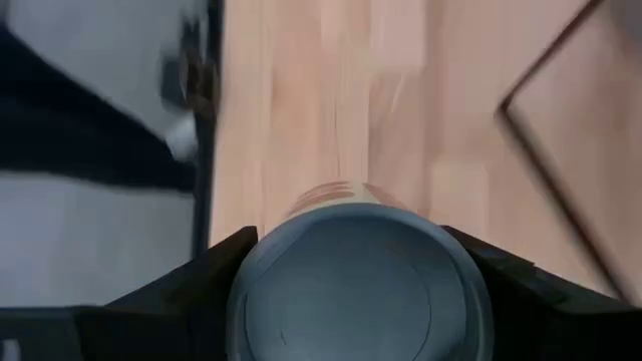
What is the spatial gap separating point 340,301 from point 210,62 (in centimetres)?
28.4

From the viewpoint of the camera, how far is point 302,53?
0.289m

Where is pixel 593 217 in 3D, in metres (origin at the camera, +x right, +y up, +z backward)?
(0.193, -0.024, -0.226)

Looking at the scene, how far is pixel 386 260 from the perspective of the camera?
84 millimetres

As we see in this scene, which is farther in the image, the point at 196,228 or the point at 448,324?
the point at 196,228

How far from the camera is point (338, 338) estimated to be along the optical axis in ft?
0.283

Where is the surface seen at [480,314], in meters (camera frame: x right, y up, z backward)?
(0.041, -0.033, -0.082)

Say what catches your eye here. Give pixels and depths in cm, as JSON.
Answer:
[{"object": "can", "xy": [360, 286], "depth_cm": 8.5}]

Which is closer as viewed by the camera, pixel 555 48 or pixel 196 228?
pixel 555 48

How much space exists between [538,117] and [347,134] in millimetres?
143

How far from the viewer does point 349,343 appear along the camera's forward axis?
0.087 metres

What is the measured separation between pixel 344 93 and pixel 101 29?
0.917 ft

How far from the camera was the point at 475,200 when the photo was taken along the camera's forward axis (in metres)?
0.245

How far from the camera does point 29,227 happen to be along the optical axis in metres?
0.358

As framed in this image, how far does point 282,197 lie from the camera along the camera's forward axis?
284 mm

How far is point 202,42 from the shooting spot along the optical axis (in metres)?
0.308

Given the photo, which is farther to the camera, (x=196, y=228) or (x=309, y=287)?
(x=196, y=228)

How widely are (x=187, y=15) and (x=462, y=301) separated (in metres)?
0.338
